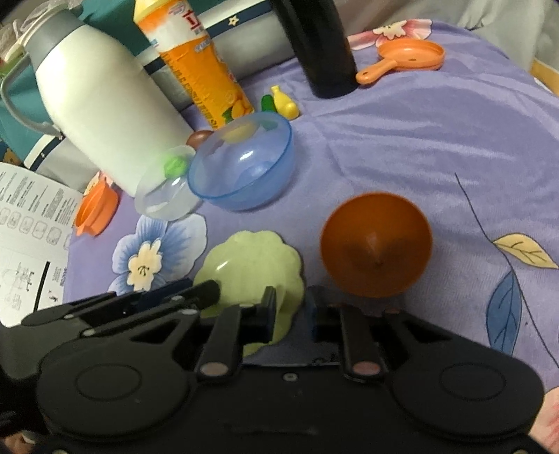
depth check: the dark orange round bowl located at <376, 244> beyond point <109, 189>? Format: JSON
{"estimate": false}
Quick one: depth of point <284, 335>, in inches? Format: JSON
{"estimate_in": 6}
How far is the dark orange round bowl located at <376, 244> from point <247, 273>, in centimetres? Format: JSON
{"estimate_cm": 9}
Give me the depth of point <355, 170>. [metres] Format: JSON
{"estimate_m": 0.22}
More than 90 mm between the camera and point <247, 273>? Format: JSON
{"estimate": true}
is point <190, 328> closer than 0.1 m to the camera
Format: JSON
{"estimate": true}
